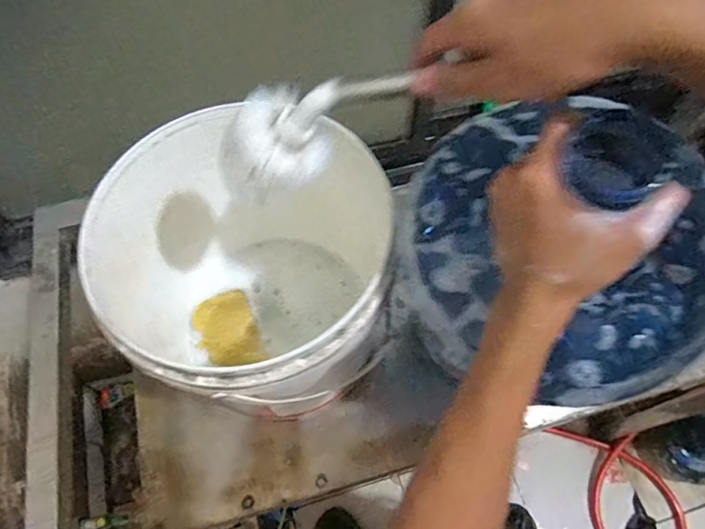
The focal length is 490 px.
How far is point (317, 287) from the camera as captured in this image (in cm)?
74.5

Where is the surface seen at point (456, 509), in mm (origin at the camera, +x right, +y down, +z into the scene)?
(68, 161, 324)

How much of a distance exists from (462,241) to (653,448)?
1243 mm

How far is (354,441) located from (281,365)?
297mm

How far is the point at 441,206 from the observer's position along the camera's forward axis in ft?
1.305

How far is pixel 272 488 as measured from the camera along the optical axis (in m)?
0.656

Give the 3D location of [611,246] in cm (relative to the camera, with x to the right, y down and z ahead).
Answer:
(15.2, -1.0, 29.1)

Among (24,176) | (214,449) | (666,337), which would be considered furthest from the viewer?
(214,449)

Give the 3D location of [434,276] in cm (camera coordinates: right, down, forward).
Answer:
(6.5, 1.0, 39.2)

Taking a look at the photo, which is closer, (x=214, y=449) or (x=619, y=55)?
(x=619, y=55)

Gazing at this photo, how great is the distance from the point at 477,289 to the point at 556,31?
0.601 feet

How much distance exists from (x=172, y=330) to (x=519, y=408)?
505 millimetres

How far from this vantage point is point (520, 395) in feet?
1.065

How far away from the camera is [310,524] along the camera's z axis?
4.157 feet

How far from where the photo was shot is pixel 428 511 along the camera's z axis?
0.325 m

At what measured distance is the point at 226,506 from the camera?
2.110 ft

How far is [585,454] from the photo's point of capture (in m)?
1.297

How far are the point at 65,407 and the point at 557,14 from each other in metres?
0.565

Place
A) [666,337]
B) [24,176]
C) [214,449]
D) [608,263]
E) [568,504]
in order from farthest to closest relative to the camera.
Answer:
[568,504]
[214,449]
[24,176]
[666,337]
[608,263]

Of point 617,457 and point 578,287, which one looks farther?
point 617,457

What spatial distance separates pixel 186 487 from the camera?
695mm

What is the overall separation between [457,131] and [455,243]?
0.383 ft
